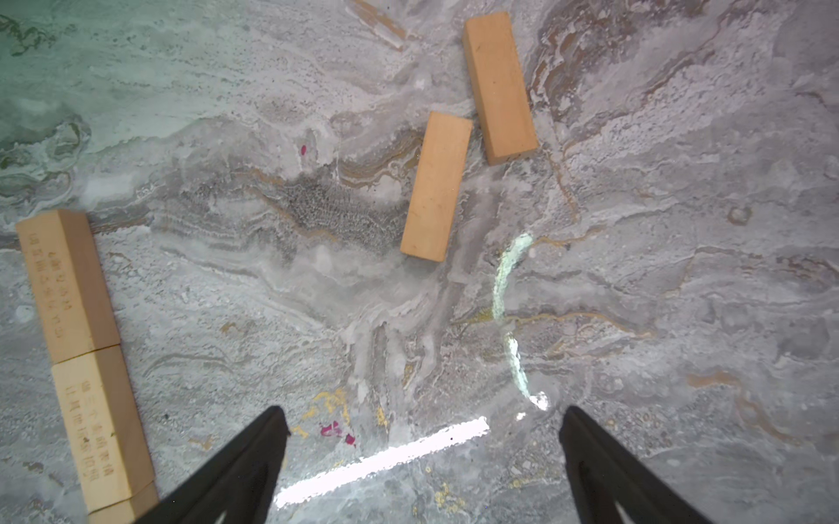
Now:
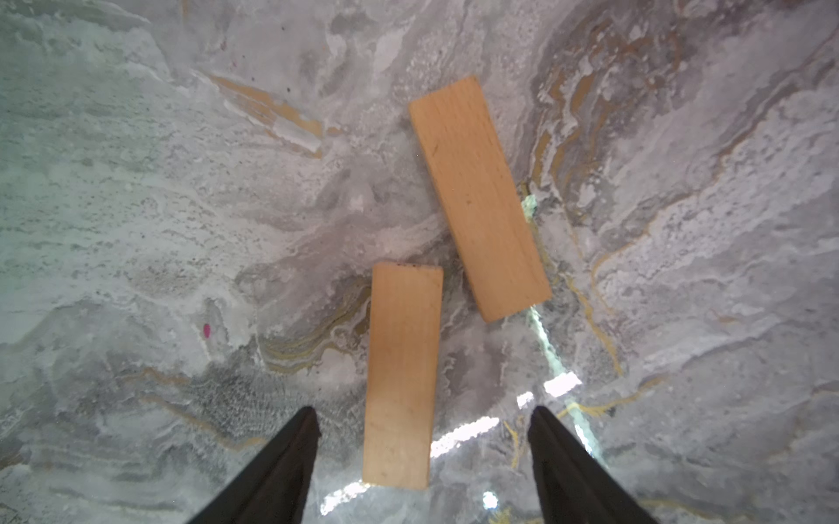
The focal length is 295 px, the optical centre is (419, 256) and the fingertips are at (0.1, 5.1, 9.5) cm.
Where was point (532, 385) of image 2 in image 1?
[518, 220]
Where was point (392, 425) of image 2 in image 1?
[426, 215]
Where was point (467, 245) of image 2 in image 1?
[489, 107]
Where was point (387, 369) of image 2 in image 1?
[429, 177]
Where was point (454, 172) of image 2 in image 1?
[488, 63]
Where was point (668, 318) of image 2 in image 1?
[608, 189]
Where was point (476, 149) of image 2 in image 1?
[503, 52]
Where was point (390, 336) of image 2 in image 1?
[433, 156]
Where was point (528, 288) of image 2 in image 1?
[523, 140]
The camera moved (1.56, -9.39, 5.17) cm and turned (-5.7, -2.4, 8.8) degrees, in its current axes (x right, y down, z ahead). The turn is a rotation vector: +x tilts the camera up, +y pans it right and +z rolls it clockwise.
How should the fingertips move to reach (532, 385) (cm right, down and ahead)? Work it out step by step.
In image 1: (518, 220)
Lens distortion: small
With the camera's turn undone = (518, 220) rotated by (5.7, 2.4, -8.8) degrees = (525, 173)
Disparity in y = 173 - 385 = -212 px
Pixels from centre = 173 - 256 = -83 px
Depth = (focal length * move down - pixels from centre * move ahead) / disparity = (295 * (-9.39) - (-83) * 5.17) / (-212) = (-2770.05 - (-429.11)) / (-212) = -2340.94 / (-212) = 11.0 cm
Right of the camera ≈ 4.2 cm
Down from the camera ≈ 4.5 cm
Offset = (right, down, depth) - fingertips = (4.2, 4.5, 11.0) - (0.1, 5.1, 9.5) = (4.1, -0.6, 1.5) cm
Between the fingers? no
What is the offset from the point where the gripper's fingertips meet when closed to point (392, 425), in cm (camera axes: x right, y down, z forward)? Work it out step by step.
In image 1: (426, 215)
Lens distortion: small
With the camera's turn undone = (426, 215) rotated by (5.7, 2.4, -8.8) degrees = (430, 183)
Disparity in y = 183 - 425 = -242 px
Pixels from centre = 183 - 256 = -73 px
Depth = (focal length * move down - pixels from centre * move ahead) / disparity = (295 * (-9.39) - (-73) * 5.17) / (-242) = (-2770.05 - (-377.41)) / (-242) = -2392.64 / (-242) = 9.9 cm
Right of the camera ≈ -0.9 cm
Down from the camera ≈ 5.3 cm
Offset = (right, down, depth) - fingertips = (-0.9, 5.3, 9.9) - (0.1, 5.1, 9.5) = (-1.0, 0.2, 0.4) cm
Between the fingers? yes
